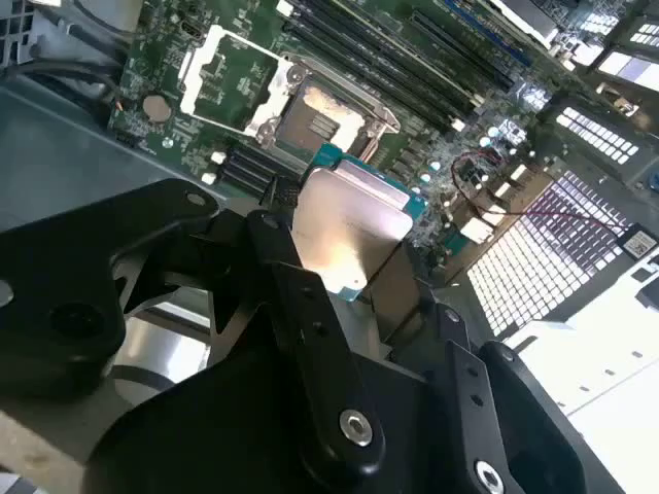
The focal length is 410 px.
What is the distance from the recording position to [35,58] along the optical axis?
0.972 ft

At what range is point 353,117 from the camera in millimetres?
305

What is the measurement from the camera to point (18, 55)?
278 millimetres

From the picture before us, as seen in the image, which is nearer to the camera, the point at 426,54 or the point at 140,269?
the point at 140,269

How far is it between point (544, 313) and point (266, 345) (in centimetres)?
23.4

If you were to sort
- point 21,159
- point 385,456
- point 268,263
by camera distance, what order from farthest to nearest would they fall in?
point 21,159, point 268,263, point 385,456

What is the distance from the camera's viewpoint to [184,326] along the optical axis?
227mm

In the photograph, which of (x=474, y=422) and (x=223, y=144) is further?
(x=223, y=144)

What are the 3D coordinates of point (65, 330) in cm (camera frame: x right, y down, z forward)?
(-4.0, 1.3, 6.2)

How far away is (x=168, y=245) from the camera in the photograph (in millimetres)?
97

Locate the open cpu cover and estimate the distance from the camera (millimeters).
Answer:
(228, 82), 295 millimeters

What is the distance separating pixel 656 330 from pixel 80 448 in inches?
22.44

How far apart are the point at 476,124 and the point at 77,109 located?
1.020 feet

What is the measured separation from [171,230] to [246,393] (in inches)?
1.68

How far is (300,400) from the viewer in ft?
0.219

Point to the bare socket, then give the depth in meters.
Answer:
(320,117), 0.306 meters

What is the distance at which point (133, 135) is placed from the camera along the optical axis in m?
0.316

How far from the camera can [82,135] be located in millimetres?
301

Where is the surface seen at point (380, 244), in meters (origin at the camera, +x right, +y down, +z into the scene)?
(0.019, -0.001, 0.149)
